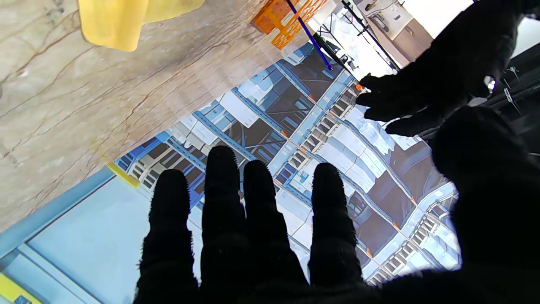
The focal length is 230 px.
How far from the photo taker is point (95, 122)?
0.291 m

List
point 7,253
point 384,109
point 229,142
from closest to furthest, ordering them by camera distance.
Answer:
point 384,109 → point 7,253 → point 229,142

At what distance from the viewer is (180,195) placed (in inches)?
4.40

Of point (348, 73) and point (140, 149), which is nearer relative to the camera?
point (140, 149)

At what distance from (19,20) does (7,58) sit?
3.1cm

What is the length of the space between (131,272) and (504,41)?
22.74 inches

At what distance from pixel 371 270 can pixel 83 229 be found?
62.4 cm

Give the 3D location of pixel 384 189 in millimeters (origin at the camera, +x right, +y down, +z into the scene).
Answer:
(376, 126, 756)

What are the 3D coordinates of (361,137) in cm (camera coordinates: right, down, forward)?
(33.8, -5.3, 84.8)

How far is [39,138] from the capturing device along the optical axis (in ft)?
0.781

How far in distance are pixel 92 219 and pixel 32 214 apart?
7.9 centimetres

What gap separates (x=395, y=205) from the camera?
0.745m

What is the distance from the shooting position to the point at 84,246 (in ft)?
1.211

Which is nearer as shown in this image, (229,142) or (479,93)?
(479,93)

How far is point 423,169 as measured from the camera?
0.959 m

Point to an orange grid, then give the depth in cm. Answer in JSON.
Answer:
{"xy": [287, 19], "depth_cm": 44.3}

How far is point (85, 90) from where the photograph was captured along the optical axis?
23.3 cm

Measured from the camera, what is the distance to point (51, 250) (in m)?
0.350
